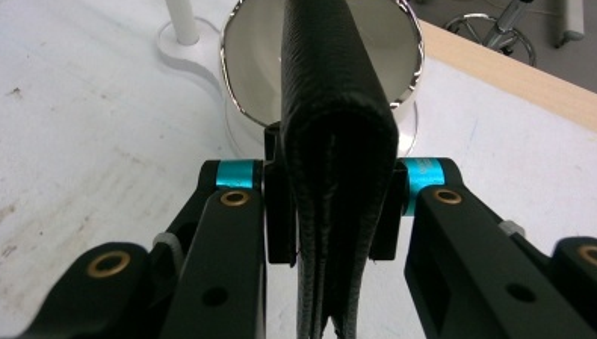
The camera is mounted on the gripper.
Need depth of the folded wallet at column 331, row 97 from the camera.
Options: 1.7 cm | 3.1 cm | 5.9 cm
5.9 cm
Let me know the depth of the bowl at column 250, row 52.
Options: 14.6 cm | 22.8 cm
22.8 cm
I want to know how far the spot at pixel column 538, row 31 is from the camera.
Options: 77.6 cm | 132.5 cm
132.5 cm
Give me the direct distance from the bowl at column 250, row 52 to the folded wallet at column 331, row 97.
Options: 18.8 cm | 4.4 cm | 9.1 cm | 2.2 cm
18.8 cm
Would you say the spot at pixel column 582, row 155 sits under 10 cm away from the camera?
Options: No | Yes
No
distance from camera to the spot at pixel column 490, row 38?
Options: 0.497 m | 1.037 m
1.037 m
